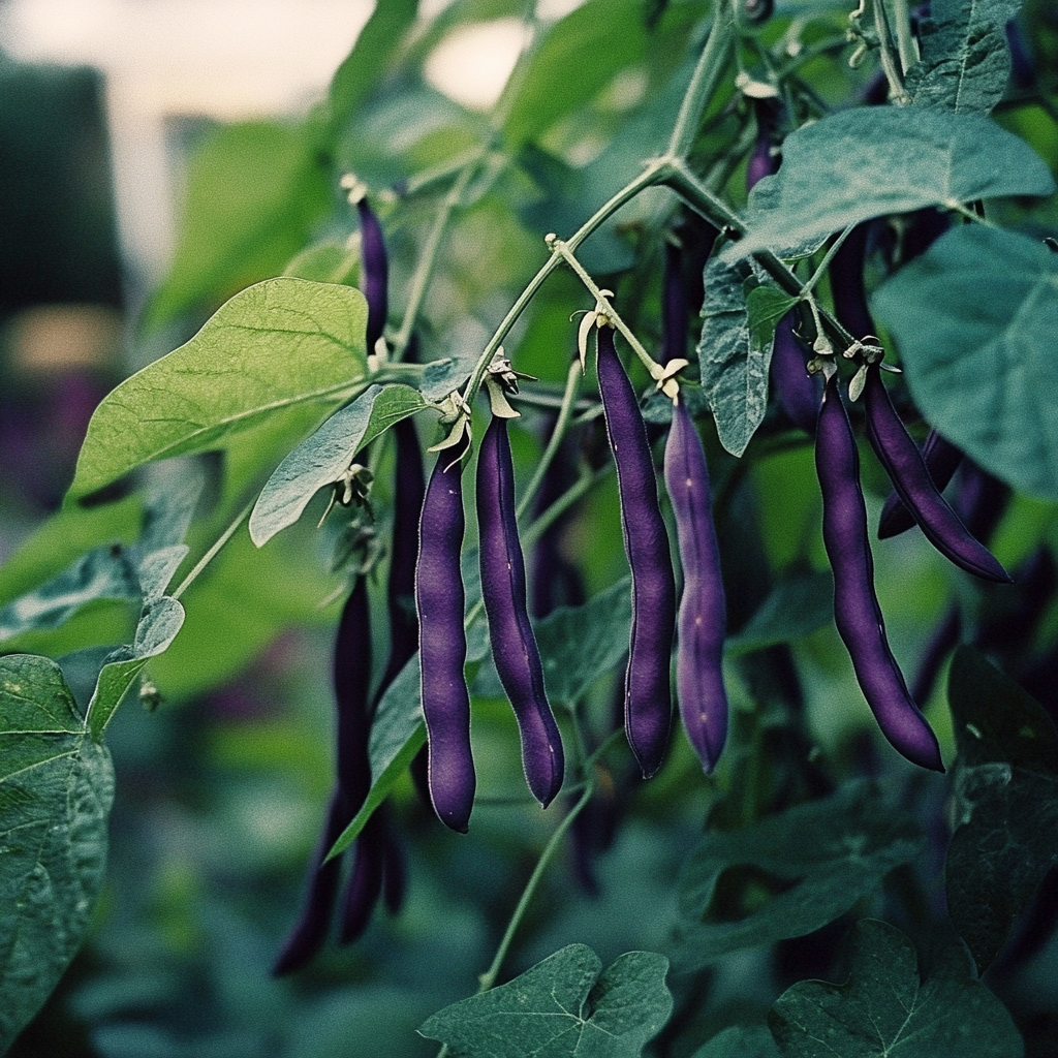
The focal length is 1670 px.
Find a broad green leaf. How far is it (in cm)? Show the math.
Pixel: (230, 378)
Opposite edges: (79, 460), (364, 304)
Size in the image = √((364 - 79)² + (460 - 304)²) = 325 px
True size ≈ 9.4 cm
Distance = focal length × true size / size in the image = 1670 × 9.4 / 325 = 48.3 cm
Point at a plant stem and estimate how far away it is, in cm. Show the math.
Pixel: (533, 883)
Opposite edges: (480, 989), (588, 778)
Size in the image = √((588 - 480)² + (989 - 778)²) = 237 px
True size ≈ 7.4 cm
Distance = focal length × true size / size in the image = 1670 × 7.4 / 237 = 52.1 cm
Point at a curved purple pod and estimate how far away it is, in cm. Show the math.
Pixel: (643, 565)
Opposite edges: (611, 327), (655, 772)
Size in the image = √((655 - 611)² + (772 - 327)²) = 447 px
True size ≈ 11.6 cm
Distance = focal length × true size / size in the image = 1670 × 11.6 / 447 = 43.3 cm
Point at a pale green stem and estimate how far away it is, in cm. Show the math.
Pixel: (555, 438)
Opposite edges: (521, 519), (580, 366)
Size in the image = √((580 - 521)² + (519 - 366)²) = 164 px
True size ≈ 5.1 cm
Distance = focal length × true size / size in the image = 1670 × 5.1 / 164 = 51.9 cm
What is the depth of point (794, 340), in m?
0.48
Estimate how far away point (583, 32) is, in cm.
64.2
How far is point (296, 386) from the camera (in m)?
0.50
